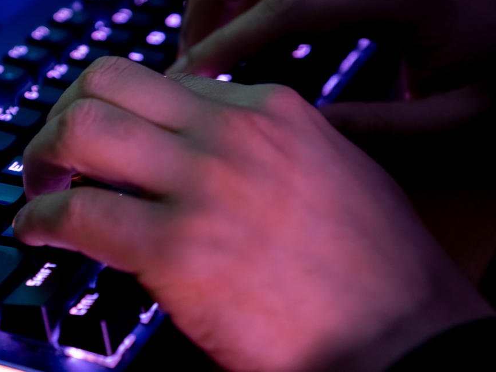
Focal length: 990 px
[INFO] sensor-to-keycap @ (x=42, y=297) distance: 283 mm
